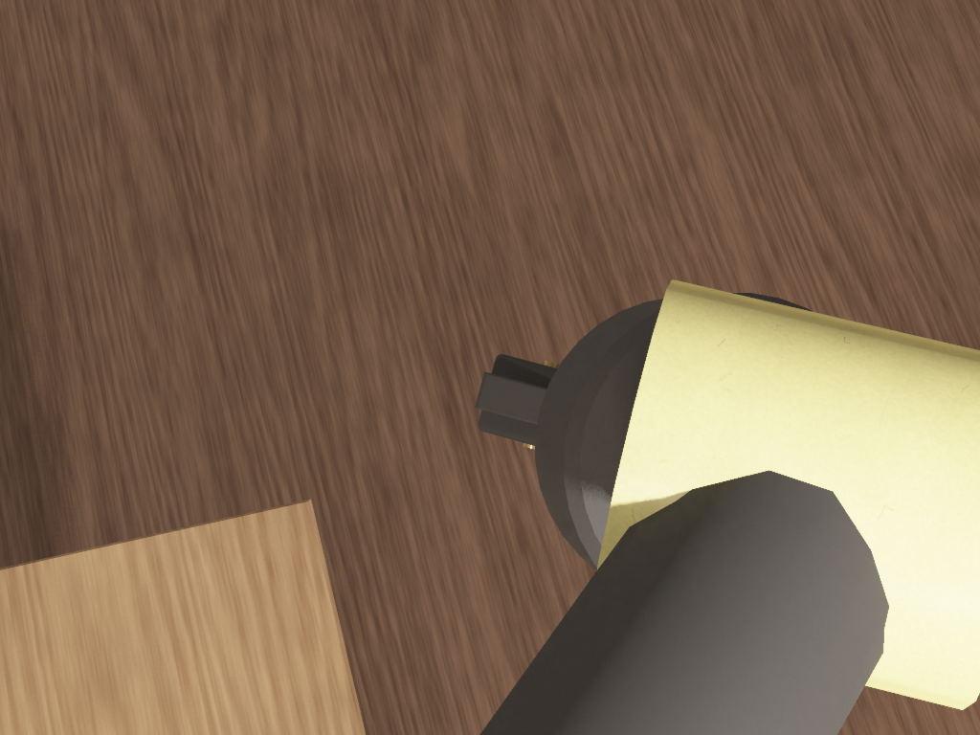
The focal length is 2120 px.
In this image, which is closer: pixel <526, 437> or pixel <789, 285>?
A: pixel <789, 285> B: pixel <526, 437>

B

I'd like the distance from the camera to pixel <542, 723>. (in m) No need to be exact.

0.3 metres

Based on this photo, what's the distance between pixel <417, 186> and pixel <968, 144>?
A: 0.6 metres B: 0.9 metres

A

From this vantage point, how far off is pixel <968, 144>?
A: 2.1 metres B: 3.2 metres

A

